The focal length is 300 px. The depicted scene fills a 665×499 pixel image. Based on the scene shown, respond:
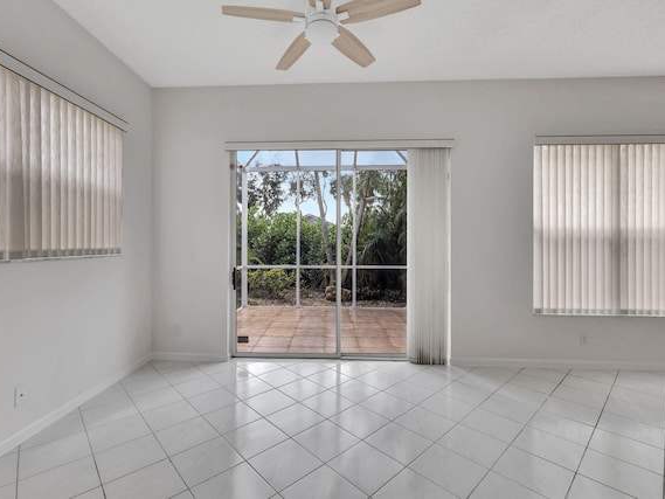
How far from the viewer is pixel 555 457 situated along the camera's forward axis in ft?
5.74

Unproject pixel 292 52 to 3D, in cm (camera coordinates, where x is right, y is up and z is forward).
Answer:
(-28, 137, 209)

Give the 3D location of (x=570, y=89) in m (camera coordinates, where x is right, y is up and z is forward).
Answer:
(2.31, 1.55, 3.02)

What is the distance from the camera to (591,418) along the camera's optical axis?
7.07 ft

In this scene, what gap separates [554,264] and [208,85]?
153 inches

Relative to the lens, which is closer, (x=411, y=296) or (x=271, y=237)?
(x=411, y=296)

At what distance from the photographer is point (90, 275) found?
2268 mm

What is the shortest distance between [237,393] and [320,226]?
275 centimetres

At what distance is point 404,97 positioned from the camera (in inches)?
120

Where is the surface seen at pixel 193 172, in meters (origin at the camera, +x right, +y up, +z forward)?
(-1.44, 0.79, 3.06)

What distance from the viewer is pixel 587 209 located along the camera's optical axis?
9.79 ft

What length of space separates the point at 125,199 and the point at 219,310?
1.35 meters

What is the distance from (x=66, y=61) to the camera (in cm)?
206

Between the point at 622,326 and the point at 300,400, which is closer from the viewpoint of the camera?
the point at 300,400

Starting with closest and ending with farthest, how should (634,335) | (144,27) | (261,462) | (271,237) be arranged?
(261,462) → (144,27) → (634,335) → (271,237)

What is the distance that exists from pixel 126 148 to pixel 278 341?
2522 millimetres

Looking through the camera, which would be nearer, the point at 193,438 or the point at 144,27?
the point at 193,438

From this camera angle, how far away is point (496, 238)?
10.0 feet

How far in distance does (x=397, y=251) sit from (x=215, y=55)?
139 inches

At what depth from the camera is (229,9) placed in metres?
1.67

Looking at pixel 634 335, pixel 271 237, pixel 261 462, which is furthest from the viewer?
pixel 271 237

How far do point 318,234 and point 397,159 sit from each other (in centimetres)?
177

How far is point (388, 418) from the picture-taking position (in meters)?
2.09
